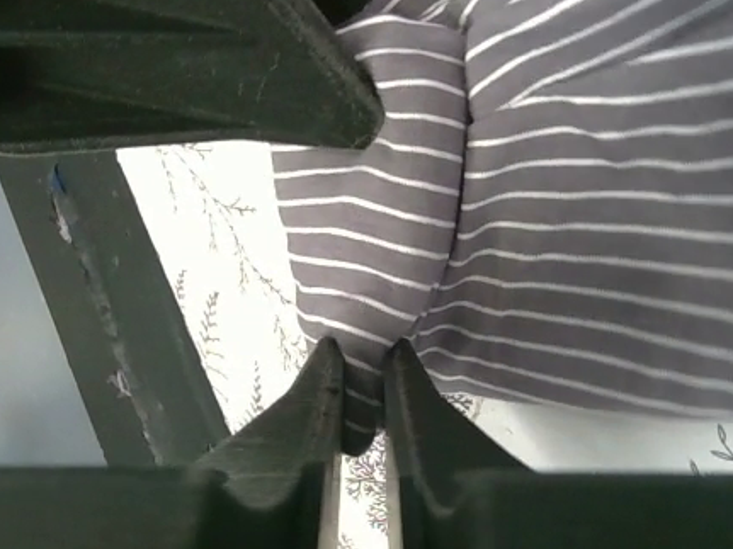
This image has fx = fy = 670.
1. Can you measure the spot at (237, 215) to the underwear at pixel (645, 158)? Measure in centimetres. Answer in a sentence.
The straight-line distance between the spot at (237, 215) and the underwear at pixel (645, 158) is 13.6 cm.
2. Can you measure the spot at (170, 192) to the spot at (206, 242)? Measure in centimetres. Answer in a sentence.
The straight-line distance between the spot at (170, 192) and the spot at (206, 242) is 2.5 cm.
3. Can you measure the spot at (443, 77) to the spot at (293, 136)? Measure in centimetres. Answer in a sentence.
The straight-line distance between the spot at (443, 77) and the spot at (293, 136) is 3.2 cm.
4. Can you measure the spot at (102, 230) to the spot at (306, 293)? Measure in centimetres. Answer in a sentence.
The straight-line distance between the spot at (102, 230) and the spot at (306, 293) is 16.6 cm.
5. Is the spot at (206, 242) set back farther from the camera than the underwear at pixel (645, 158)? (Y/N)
Y
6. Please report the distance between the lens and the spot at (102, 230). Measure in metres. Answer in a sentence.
The depth of the spot at (102, 230) is 0.285 m.
